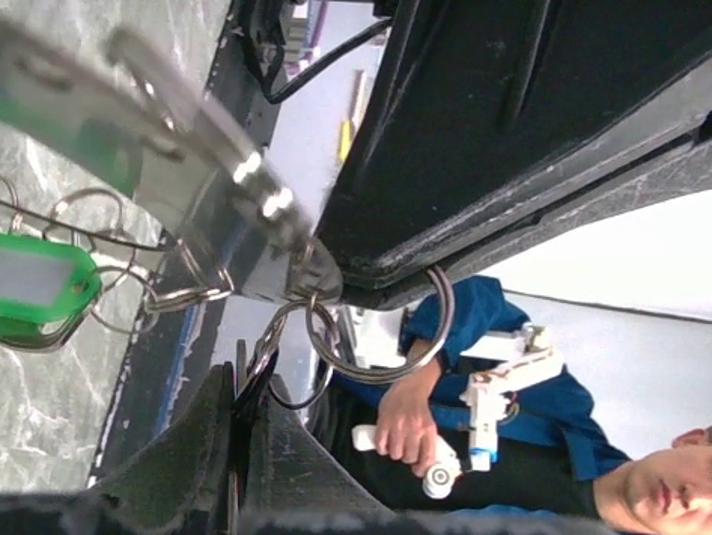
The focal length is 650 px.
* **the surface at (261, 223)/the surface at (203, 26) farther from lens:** the surface at (203, 26)
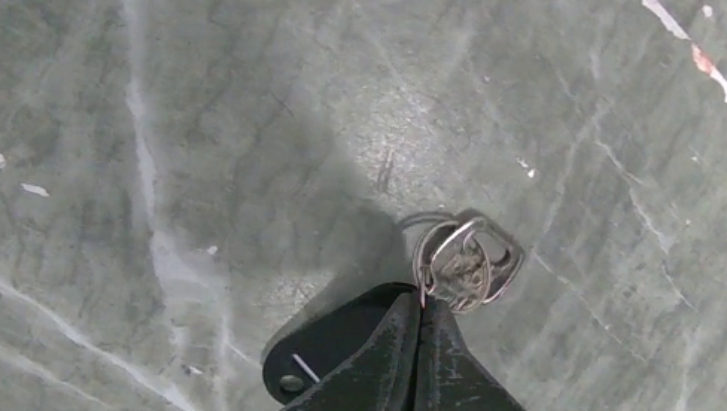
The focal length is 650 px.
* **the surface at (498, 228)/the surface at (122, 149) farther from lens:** the surface at (498, 228)
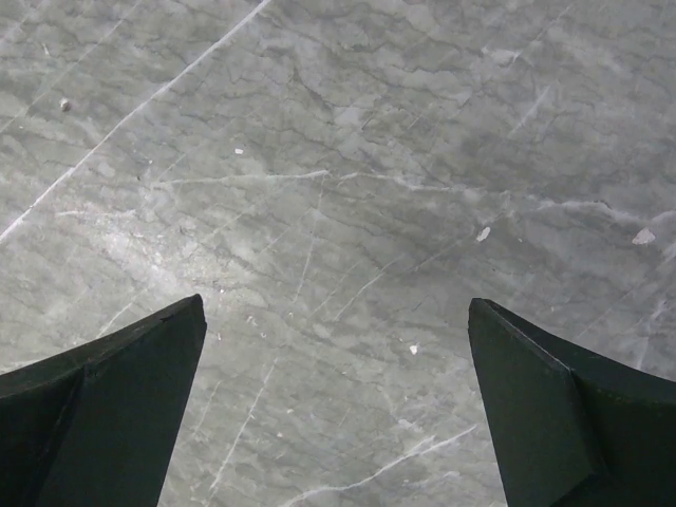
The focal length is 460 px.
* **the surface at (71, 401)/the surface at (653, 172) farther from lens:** the surface at (653, 172)
